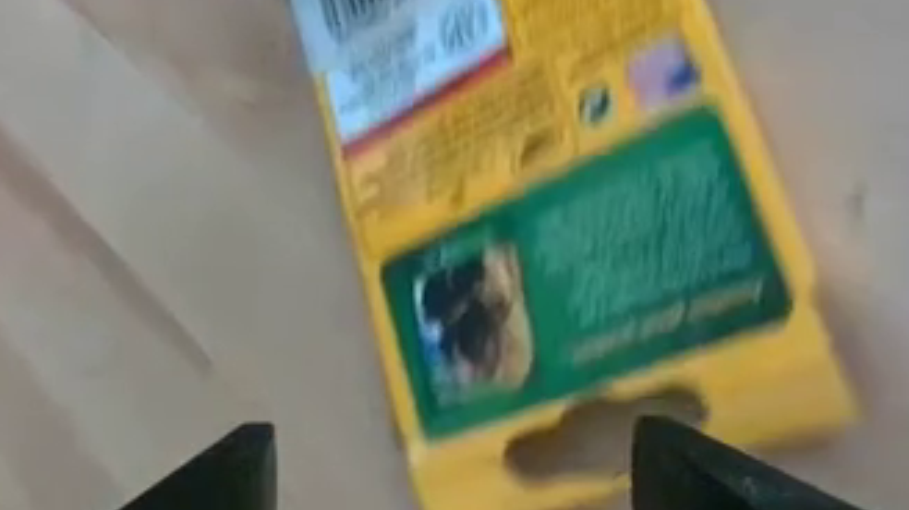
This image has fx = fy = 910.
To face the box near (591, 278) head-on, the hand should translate 2.0 cm to the right and 1.3 cm up.
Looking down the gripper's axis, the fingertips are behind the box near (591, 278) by 3.4 cm.
